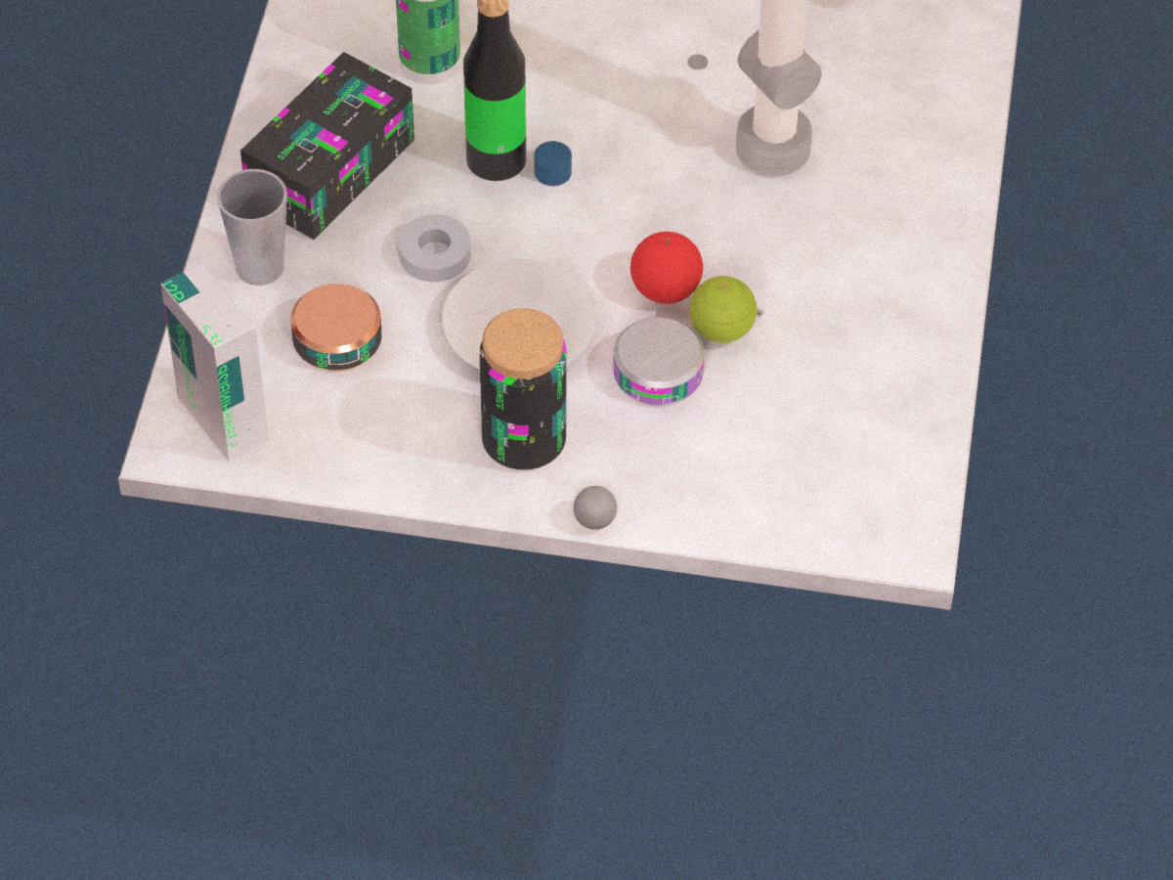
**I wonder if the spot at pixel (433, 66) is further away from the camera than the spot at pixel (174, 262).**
Nope

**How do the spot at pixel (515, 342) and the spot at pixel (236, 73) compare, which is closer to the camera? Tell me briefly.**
The spot at pixel (515, 342) is closer to the camera.

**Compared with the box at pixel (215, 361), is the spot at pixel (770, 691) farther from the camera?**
Yep

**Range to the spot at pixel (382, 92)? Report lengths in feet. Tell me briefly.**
10 feet, roughly.

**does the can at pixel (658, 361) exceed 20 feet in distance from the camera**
Nope

